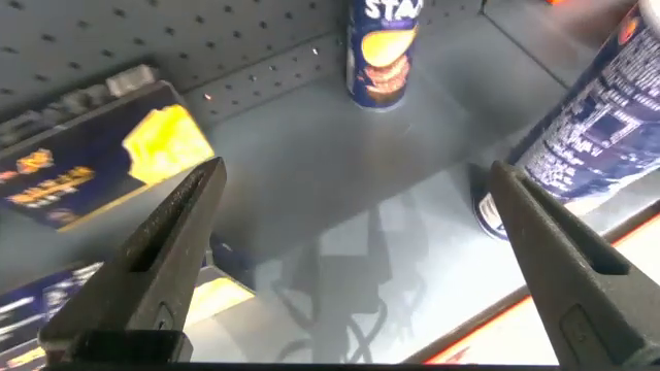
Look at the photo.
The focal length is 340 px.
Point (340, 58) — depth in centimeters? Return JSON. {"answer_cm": 37.3}
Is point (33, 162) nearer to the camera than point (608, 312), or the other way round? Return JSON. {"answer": "point (608, 312)"}
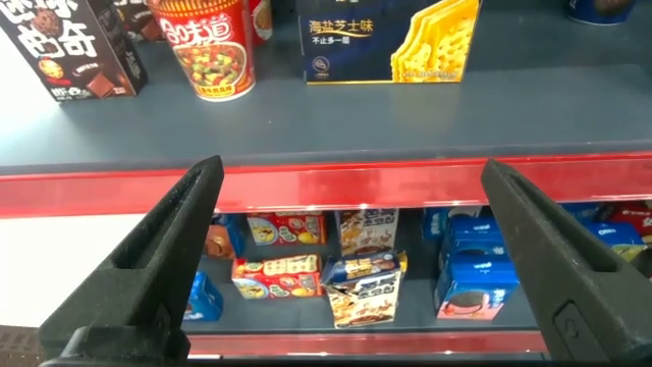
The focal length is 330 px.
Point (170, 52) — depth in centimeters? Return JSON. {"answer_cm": 41.1}
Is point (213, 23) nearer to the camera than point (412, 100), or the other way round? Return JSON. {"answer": "point (213, 23)"}
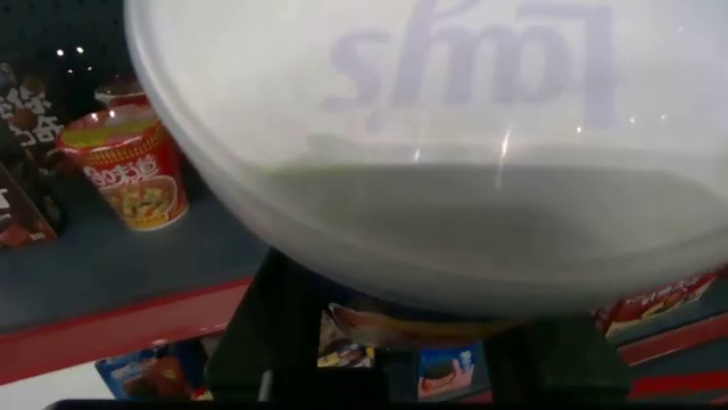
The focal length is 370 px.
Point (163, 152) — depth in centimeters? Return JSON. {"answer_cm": 34.4}
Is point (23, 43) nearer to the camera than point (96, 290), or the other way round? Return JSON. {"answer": "point (96, 290)"}
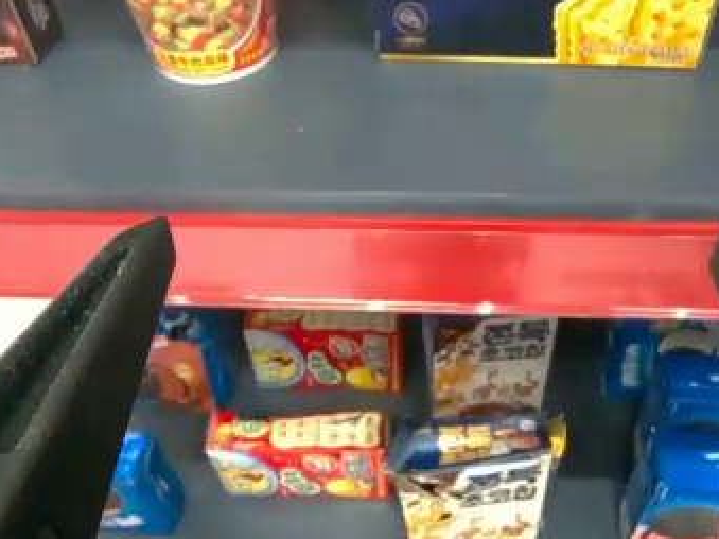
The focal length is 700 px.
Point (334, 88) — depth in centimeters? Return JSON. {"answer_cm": 34.1}
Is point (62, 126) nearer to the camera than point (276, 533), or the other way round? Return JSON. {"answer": "point (62, 126)"}
